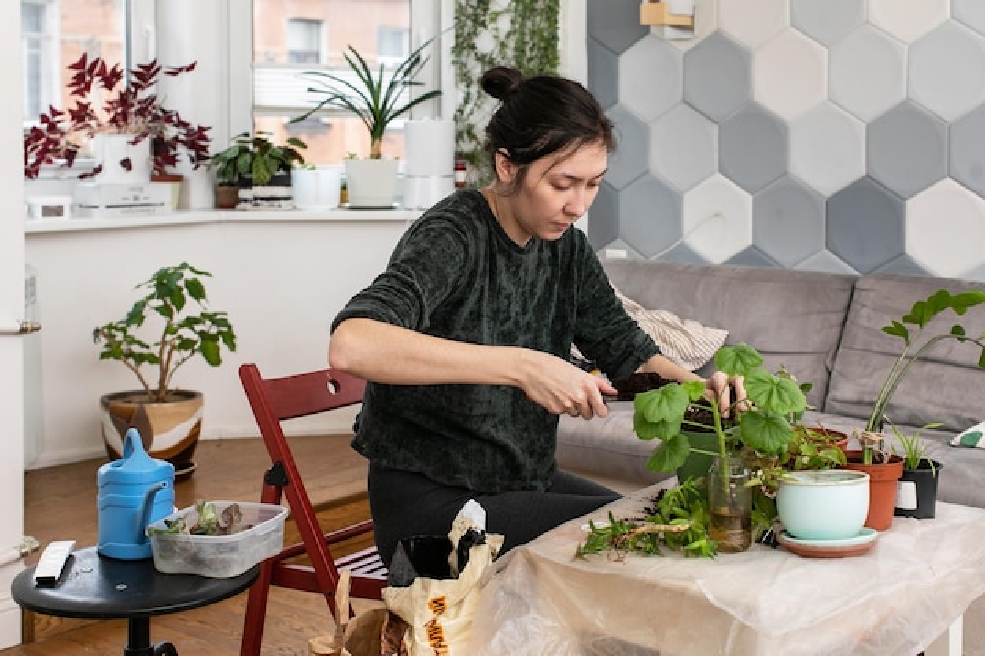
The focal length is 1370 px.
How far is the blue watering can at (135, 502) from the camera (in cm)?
205.3
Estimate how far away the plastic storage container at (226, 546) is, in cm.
196.4
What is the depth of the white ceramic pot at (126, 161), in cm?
465.2
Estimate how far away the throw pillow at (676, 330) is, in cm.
394.5
